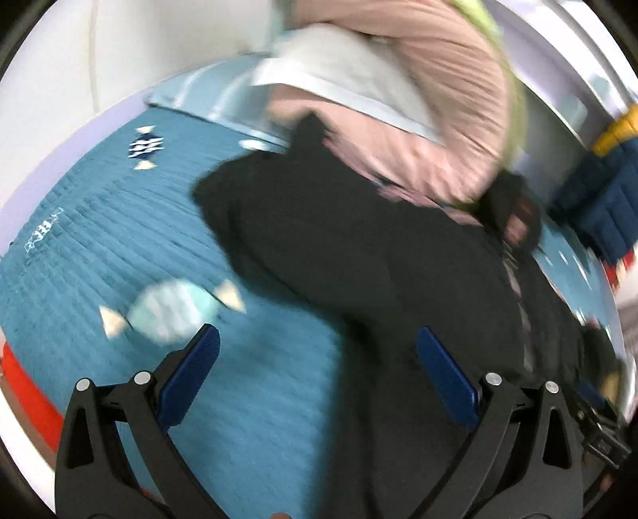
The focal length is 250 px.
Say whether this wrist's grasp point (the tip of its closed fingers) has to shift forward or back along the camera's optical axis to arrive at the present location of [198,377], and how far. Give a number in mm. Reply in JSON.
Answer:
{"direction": "back", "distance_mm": 44}

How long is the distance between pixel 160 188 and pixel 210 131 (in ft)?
0.567

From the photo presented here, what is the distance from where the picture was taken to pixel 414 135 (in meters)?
0.364

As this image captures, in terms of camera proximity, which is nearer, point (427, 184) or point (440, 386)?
point (440, 386)

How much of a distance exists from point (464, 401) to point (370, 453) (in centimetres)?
13.9

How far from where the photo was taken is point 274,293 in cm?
24.5

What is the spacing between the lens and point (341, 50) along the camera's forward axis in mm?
310

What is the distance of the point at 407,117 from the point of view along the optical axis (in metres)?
0.359

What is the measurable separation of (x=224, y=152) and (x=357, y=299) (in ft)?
1.045

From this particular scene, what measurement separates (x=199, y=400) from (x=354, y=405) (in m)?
0.137

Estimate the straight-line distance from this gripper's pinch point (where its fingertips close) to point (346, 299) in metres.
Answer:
0.087

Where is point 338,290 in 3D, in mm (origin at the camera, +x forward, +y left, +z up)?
(214, -17, -28)

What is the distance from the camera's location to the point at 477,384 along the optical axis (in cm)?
6.4

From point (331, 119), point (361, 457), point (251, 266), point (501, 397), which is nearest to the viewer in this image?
point (501, 397)

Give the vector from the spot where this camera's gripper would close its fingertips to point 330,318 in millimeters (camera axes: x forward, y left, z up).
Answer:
(117, -12, -28)

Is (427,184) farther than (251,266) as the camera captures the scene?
Yes

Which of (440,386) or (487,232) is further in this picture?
(487,232)

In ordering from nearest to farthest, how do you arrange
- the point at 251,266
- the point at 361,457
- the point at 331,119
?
the point at 361,457
the point at 251,266
the point at 331,119

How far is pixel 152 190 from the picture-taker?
10.75 inches

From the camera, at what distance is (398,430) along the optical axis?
0.516 ft

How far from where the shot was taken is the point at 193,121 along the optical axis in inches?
15.14

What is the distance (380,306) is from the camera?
216 millimetres

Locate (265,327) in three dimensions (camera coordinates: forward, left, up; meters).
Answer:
(0.225, 0.052, -0.067)

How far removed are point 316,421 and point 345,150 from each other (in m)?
0.404

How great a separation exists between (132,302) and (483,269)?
44.4 cm

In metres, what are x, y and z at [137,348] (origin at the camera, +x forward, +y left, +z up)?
(0.166, 0.166, -0.083)

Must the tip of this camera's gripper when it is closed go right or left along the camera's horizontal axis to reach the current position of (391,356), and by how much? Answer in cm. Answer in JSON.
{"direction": "right", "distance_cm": 6.4}
